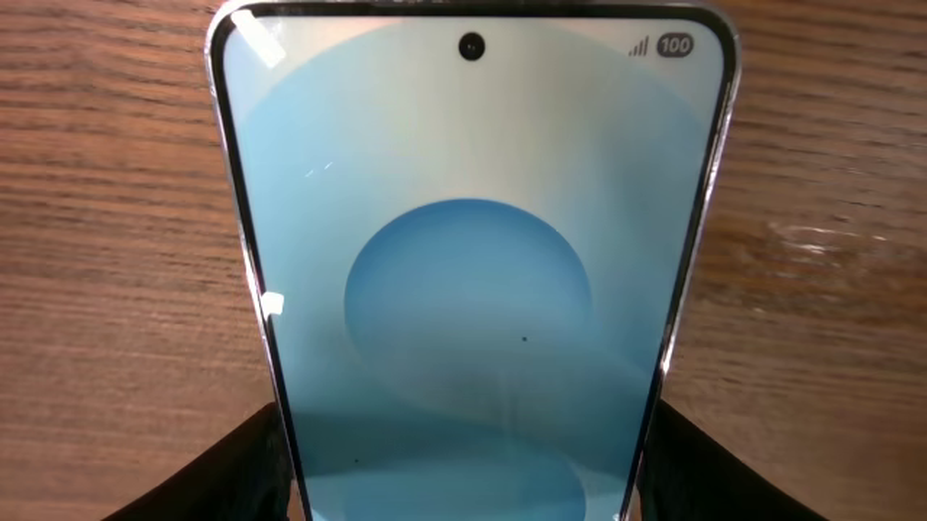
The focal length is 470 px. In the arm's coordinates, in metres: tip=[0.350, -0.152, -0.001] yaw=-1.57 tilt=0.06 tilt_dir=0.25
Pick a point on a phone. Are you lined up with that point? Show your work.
Phone: pixel (471, 143)
Going straight down, the gripper lands at: (459, 427)
Offset right in the image ≈ 0.002 m
Offset up in the image ≈ 0.057 m
Image right, in the arm's axes = (cos(yaw), sin(yaw)) = (cos(-1.57), sin(-1.57)) = (0.001, -1.000)
Image up, in the arm's axes = (-sin(yaw), cos(yaw)) = (1.000, 0.001)
Move = offset right × image right + offset up × image up = 0.002 × (0.001, -1.000) + 0.057 × (1.000, 0.001) = (0.057, -0.002) m
New position = tip + move = (0.350, -0.152) + (0.057, -0.002) = (0.407, -0.154) m
Length of the move = √(0.057² + (-0.002)²) = 0.057 m
Lined up (within 0.02 m)? 0.057 ≥ 0.02, so no
